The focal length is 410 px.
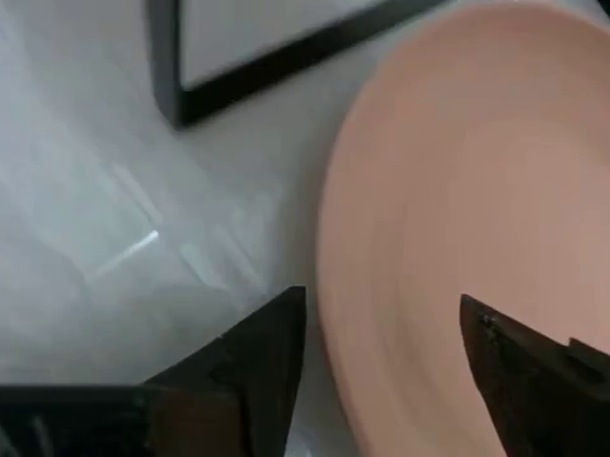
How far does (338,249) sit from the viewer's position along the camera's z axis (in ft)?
0.372

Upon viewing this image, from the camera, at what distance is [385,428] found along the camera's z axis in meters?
0.107

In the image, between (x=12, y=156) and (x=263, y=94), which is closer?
(x=12, y=156)

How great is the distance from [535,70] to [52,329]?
0.177 meters

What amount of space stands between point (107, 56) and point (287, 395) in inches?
4.14

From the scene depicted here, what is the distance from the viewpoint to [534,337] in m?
0.072

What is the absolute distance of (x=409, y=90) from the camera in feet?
0.425

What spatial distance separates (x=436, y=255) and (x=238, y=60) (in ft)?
0.292

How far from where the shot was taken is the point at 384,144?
12.7 cm

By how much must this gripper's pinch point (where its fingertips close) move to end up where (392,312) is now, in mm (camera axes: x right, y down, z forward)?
(7, 6, 13)

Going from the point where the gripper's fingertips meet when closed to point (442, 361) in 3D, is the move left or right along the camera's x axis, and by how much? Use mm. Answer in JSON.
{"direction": "right", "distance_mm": 24}

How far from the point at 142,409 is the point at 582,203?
171 millimetres

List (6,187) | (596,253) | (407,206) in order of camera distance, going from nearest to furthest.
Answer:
(6,187) → (407,206) → (596,253)

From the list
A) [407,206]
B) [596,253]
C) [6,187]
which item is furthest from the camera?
[596,253]

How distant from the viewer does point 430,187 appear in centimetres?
13.4

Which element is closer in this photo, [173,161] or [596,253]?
[173,161]

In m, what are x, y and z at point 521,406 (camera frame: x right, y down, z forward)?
(0.040, 0.033, 0.072)

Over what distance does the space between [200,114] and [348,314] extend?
7.2 centimetres

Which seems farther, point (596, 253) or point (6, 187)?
point (596, 253)

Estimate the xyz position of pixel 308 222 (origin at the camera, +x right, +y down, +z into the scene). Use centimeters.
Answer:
(0.1, -0.2, 12.5)

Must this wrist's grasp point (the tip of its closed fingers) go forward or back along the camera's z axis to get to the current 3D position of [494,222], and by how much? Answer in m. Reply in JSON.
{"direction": "forward", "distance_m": 0.031}

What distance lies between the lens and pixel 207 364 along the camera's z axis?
0.066m

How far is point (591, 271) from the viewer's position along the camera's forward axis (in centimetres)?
14.7

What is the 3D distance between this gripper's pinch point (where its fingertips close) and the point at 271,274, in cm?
3.1

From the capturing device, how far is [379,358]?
113mm

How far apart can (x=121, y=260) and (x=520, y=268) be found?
126mm

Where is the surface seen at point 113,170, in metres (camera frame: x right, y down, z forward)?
(-0.051, -0.015, 0.114)
